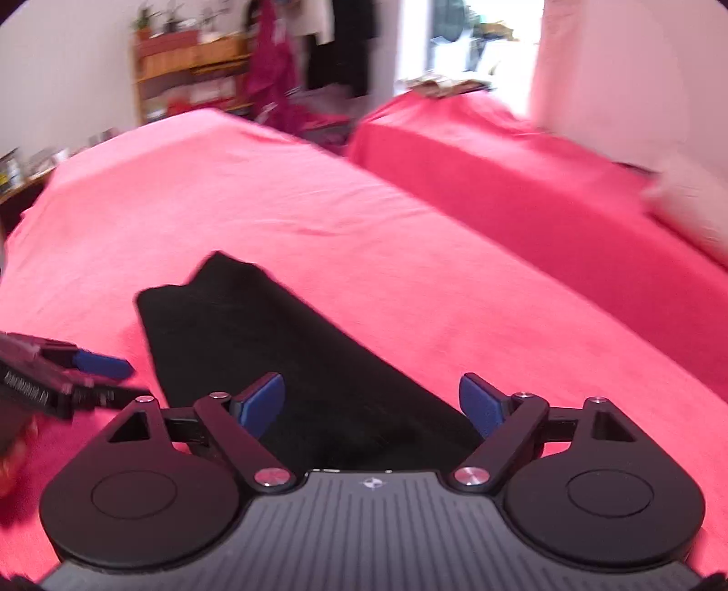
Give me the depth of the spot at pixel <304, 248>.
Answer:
~38.4 cm
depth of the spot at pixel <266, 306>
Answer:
~30.2 cm
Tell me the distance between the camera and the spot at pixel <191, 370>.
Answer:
~24.3 cm
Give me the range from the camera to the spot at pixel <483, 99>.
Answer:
~98.6 cm
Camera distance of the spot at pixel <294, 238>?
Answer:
~39.9 cm
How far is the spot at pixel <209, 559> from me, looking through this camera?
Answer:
~3.4 cm
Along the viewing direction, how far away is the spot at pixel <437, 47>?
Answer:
~172.6 cm
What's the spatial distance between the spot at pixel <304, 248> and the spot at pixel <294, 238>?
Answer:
~2.6 cm
